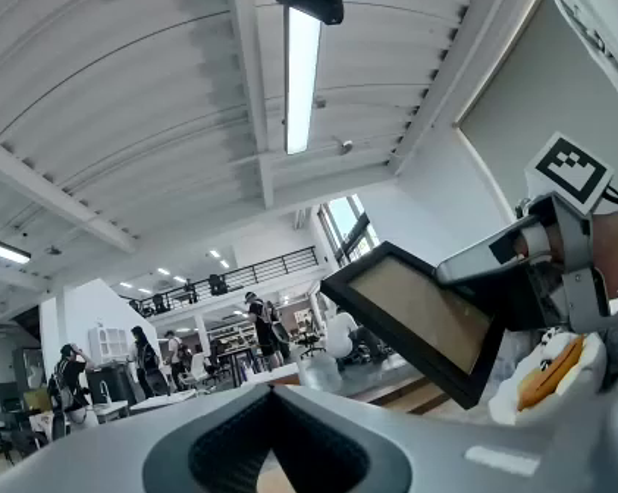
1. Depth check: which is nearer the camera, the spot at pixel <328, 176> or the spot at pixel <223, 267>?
the spot at pixel <328, 176>
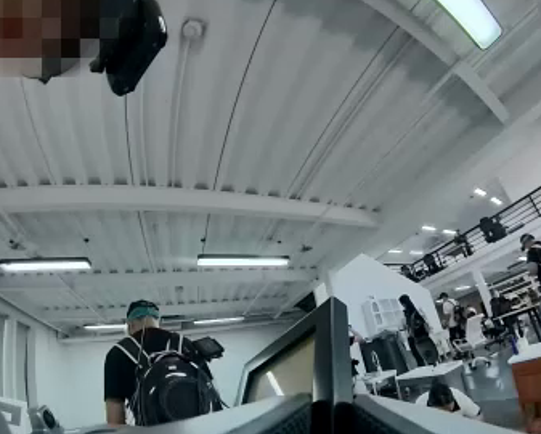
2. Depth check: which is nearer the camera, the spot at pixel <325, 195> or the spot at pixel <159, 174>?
the spot at pixel <159, 174>
